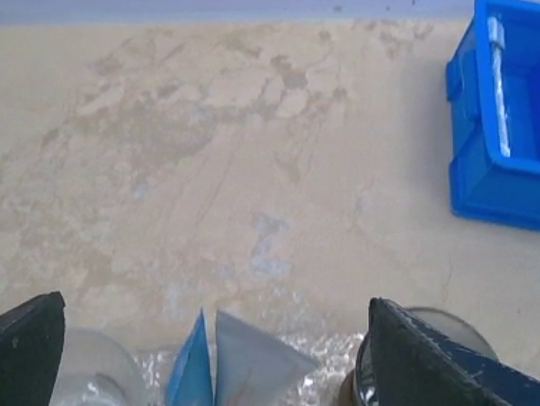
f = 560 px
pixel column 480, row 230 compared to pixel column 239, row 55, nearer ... pixel column 480, row 230
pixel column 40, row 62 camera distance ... 53.0 cm
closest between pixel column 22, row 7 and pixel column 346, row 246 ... pixel column 346, row 246
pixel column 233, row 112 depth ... 52.6 cm
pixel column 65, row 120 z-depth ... 49.6 cm
